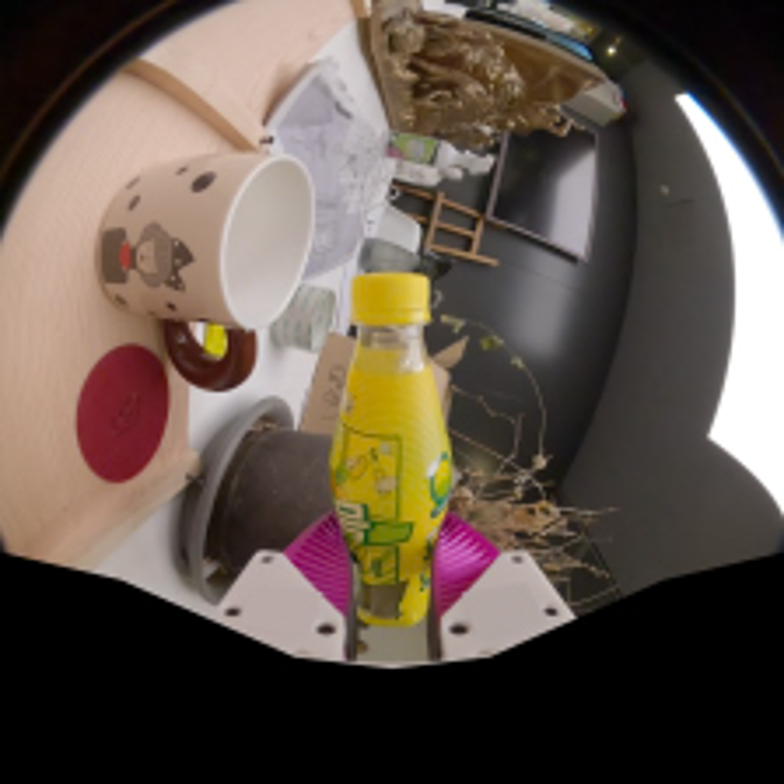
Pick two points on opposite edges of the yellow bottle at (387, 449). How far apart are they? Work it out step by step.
Real size ≈ 4.3 cm
Opposite edges: (334, 449), (449, 449)
Size in the image = 449 − 334 = 115 px
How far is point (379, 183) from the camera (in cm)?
56.8
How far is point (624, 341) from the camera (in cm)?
210.9
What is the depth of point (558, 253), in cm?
203.4
